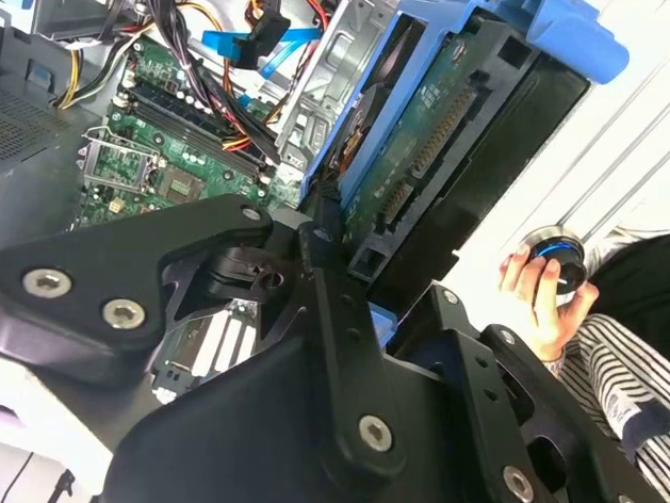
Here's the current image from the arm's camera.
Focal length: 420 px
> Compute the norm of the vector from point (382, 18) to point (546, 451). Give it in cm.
23.0
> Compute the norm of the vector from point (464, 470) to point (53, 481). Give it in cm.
165.1
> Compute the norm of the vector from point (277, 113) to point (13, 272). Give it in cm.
32.1
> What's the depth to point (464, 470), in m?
0.070
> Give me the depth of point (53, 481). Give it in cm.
128.8
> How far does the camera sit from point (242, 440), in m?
0.060
